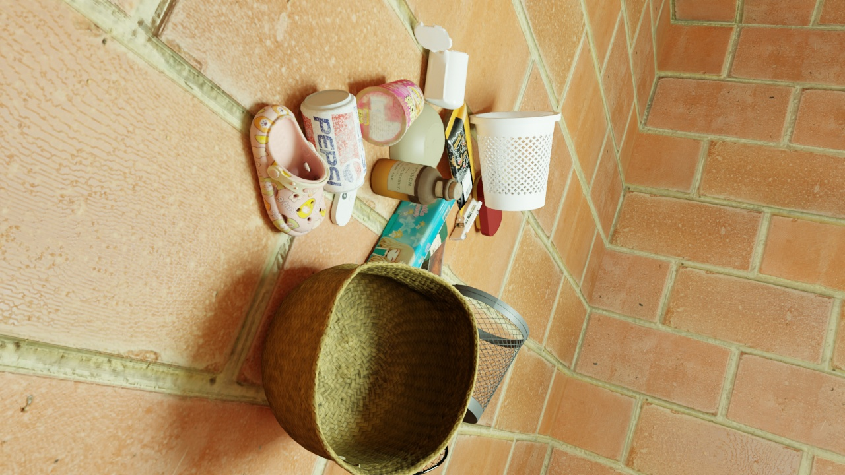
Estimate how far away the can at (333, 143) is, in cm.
88.1
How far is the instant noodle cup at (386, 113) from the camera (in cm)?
99.0
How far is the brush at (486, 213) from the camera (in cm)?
148.5
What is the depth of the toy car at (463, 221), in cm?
139.9
